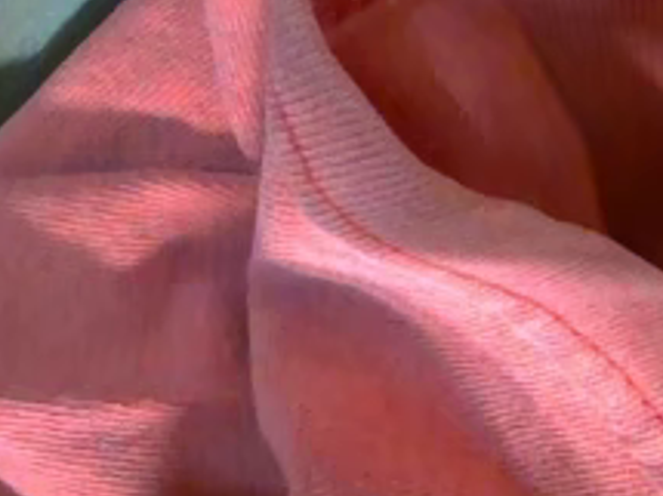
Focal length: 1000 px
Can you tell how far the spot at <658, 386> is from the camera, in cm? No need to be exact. 10 cm
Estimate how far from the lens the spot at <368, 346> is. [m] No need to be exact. 0.11 m
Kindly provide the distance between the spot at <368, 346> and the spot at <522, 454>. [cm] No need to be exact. 2 cm
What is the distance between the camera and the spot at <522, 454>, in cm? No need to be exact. 11 cm
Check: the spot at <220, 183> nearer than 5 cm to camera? no
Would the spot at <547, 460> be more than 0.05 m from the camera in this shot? yes
